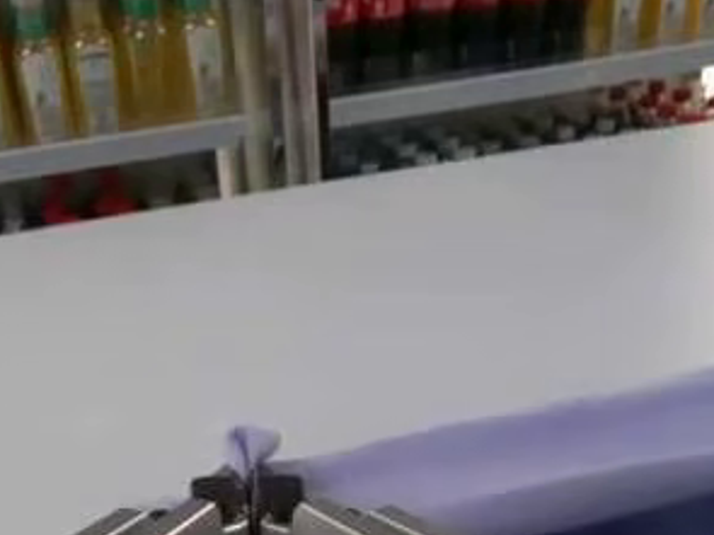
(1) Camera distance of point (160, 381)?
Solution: Point (160, 381) sits about 34.7 cm away.
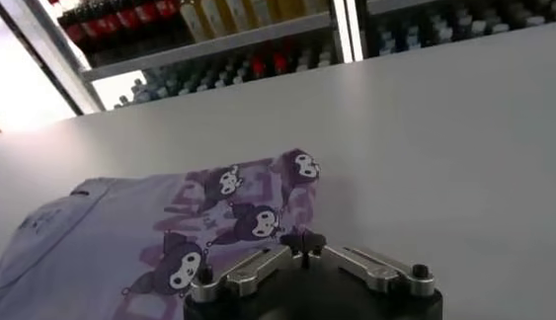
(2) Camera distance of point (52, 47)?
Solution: Point (52, 47) sits about 194.4 cm away.
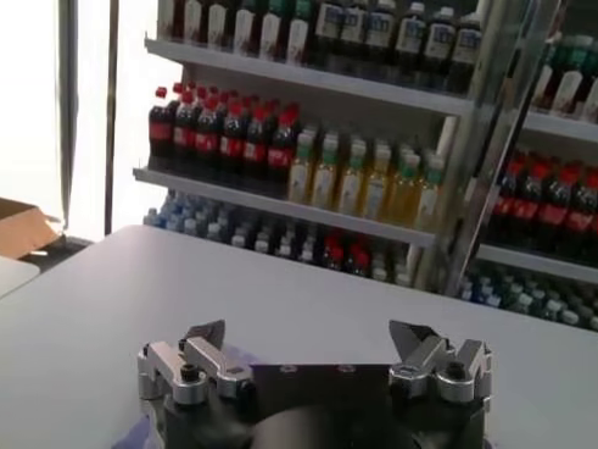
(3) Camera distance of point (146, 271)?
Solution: Point (146, 271) sits about 52.5 cm away.
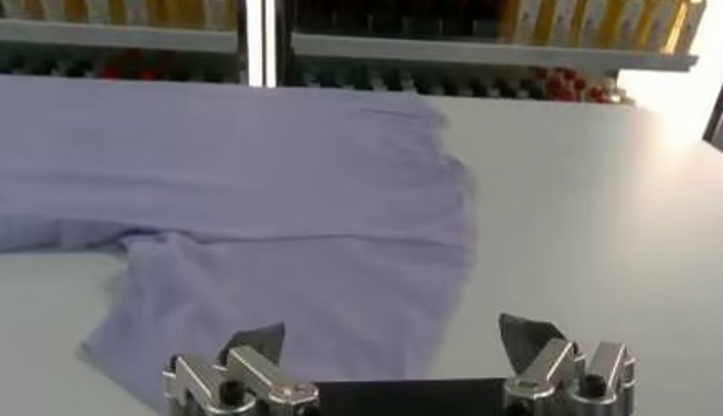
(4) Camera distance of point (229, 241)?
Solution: Point (229, 241) sits about 35.1 cm away.
